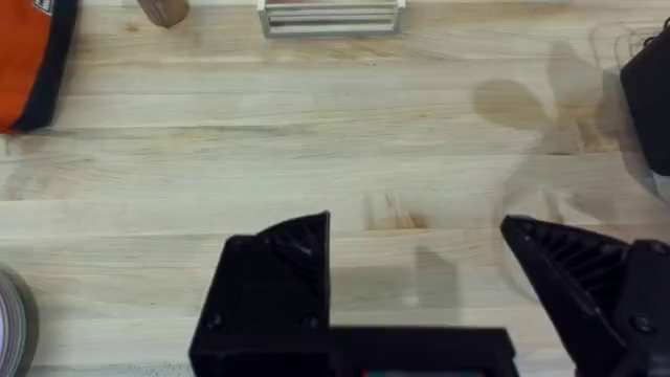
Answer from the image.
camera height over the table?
Roughly 44.9cm.
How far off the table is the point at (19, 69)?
Roughly 4.9cm.
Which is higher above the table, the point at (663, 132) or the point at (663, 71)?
The point at (663, 71).
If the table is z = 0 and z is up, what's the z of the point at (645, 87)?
Roughly 6.6cm.
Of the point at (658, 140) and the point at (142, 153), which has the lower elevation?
The point at (142, 153).
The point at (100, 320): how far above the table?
Roughly 0.0cm.
